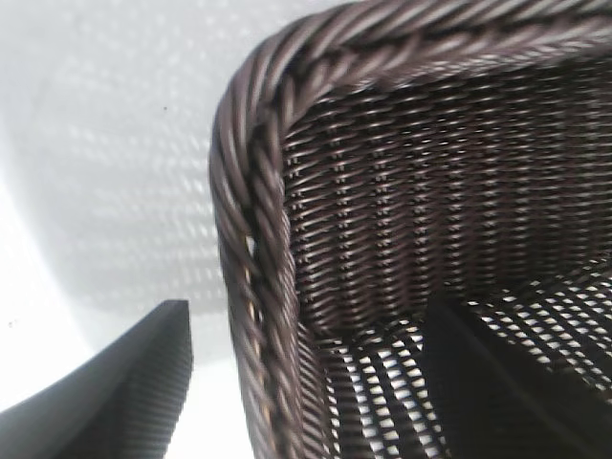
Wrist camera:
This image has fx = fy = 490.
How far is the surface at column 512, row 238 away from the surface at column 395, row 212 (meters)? About 0.073 m apart.
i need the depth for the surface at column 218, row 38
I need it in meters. Somewhere near 0.198 m.
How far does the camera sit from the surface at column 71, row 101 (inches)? Close to 7.4 in.
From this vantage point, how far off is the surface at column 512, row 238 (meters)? Roughly 0.259 m.
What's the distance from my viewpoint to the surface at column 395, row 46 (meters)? Its depth is about 0.111 m.
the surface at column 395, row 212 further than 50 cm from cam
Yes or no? No
